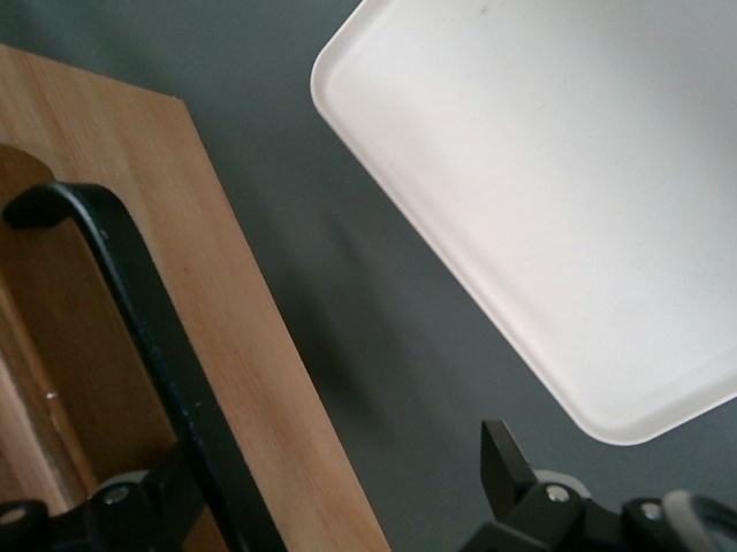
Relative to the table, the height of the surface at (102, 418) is 27.1 cm.
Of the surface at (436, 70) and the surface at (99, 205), the surface at (436, 70) is lower.
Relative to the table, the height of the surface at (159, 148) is 20.0 cm.
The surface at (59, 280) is 26.5 cm above the table.
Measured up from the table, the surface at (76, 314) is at 26.5 cm.
